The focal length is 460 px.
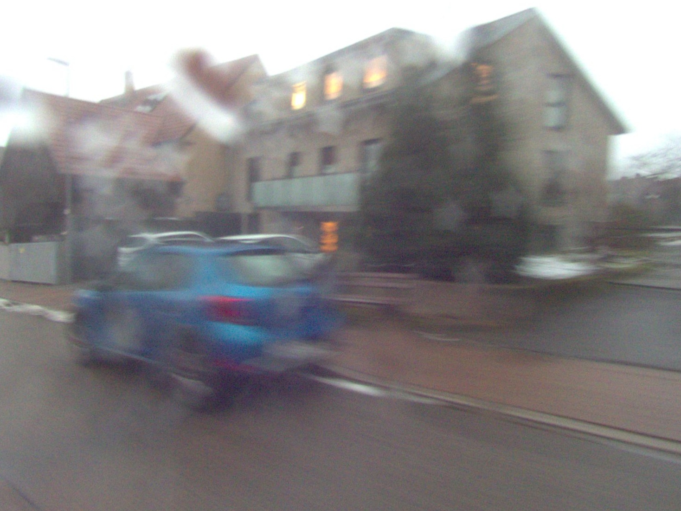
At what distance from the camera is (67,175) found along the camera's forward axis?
17.0m

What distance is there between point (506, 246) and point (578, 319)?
1.46 m

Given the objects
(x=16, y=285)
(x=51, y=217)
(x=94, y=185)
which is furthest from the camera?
(x=51, y=217)

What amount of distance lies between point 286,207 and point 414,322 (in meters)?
10.6

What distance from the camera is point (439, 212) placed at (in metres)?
7.72

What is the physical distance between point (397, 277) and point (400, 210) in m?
1.31

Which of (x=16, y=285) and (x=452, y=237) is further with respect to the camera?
(x=16, y=285)

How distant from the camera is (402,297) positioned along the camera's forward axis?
8.67 meters

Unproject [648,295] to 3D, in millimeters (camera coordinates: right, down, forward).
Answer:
(5230, 660, 8200)

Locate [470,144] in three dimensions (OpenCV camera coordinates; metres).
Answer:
(2.11, -1.76, 7.61)

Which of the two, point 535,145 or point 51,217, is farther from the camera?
point 51,217

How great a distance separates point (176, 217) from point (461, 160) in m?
16.4

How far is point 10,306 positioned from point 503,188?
44.8 ft

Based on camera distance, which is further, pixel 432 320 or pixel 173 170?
pixel 173 170

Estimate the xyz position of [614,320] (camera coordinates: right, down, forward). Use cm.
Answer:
(395, 91, 692)

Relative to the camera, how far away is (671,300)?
7793 mm

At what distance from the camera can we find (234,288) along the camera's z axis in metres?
4.17

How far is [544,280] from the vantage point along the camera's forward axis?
7.90 m

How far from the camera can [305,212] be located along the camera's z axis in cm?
1677

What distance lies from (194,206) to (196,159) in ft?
7.00

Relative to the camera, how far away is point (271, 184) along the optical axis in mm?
18438

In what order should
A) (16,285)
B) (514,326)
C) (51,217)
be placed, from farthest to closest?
1. (51,217)
2. (16,285)
3. (514,326)

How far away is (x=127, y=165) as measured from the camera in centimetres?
1959
